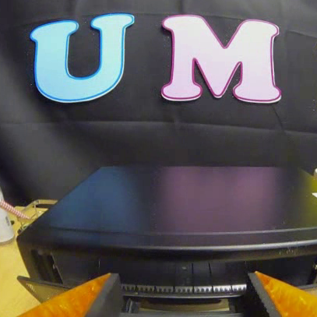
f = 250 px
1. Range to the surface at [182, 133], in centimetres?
approximately 72.9 centimetres
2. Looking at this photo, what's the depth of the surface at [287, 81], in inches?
approximately 27.7 inches
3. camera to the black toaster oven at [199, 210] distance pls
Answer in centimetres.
approximately 22.6 centimetres
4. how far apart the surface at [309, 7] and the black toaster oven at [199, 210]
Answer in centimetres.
approximately 95.3 centimetres
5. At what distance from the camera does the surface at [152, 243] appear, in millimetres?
approximately 174 millimetres
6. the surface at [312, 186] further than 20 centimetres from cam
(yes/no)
yes
